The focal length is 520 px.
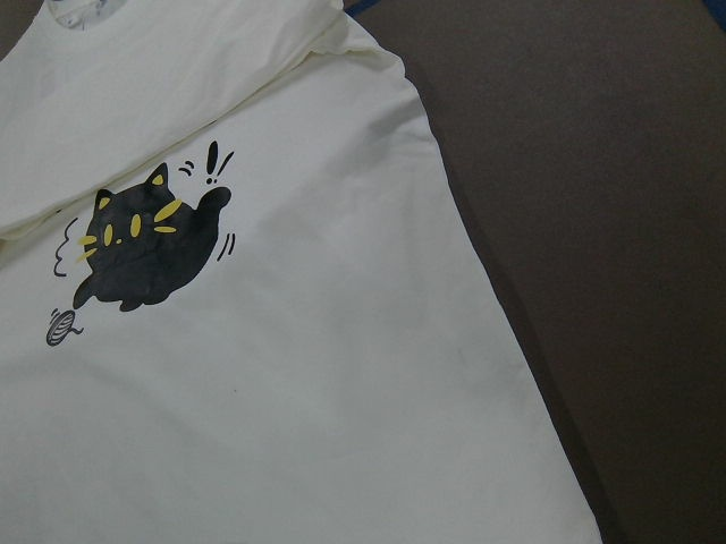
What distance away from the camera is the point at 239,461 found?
1.060ft

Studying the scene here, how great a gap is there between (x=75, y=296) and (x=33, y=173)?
0.482 ft

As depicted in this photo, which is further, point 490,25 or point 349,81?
point 349,81

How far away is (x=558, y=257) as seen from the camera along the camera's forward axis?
0.279 m

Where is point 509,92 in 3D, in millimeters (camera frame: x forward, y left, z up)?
(315, -87, 107)

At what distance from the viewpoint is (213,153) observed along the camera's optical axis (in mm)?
403

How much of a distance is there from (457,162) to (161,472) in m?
0.276

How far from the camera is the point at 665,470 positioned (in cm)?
23.6

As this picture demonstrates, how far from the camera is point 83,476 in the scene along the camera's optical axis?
371 millimetres

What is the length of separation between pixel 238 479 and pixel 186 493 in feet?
0.133

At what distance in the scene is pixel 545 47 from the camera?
1.029 ft

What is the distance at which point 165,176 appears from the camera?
1.372 feet

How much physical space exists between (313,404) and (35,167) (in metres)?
0.371

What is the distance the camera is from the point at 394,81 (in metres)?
0.350

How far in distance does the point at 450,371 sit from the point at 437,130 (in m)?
0.149

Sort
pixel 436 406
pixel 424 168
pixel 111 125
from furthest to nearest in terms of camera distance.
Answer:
pixel 111 125 > pixel 424 168 > pixel 436 406

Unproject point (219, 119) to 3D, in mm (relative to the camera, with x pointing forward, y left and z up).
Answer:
(412, 114, 119)

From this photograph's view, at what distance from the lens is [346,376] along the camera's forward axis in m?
0.309

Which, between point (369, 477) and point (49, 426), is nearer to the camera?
point (369, 477)

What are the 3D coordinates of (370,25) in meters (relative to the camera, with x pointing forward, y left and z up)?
(0.376, -0.004, 0.176)

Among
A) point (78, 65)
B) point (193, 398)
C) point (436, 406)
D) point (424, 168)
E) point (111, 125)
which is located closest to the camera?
point (436, 406)

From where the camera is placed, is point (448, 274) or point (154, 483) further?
point (154, 483)

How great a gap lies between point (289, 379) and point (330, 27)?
0.245 m
